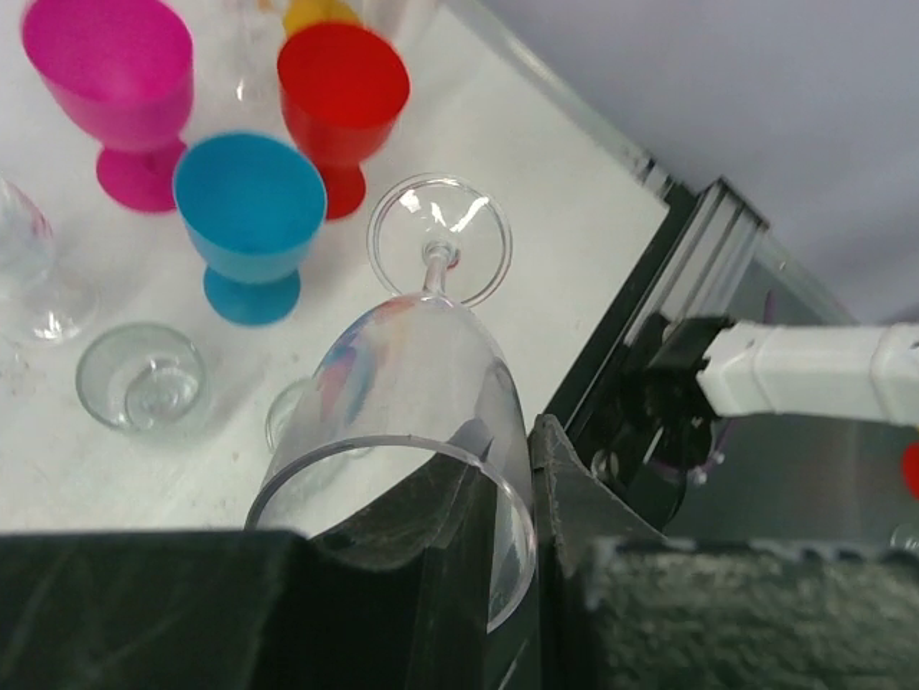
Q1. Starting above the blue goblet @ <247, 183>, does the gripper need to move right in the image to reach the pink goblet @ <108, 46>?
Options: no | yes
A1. no

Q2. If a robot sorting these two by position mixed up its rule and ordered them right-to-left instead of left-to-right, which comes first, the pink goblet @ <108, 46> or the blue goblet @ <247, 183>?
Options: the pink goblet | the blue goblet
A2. the blue goblet

